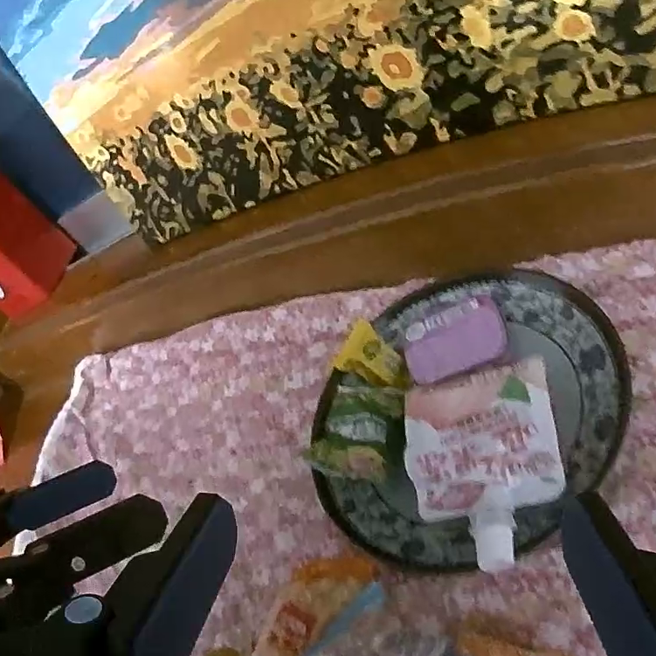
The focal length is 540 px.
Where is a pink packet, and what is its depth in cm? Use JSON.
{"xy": [466, 336], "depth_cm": 28.9}
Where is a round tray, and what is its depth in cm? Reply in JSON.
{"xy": [553, 321], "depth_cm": 28.5}
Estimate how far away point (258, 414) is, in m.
0.35
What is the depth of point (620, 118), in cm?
24.9
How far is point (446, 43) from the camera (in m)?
0.25
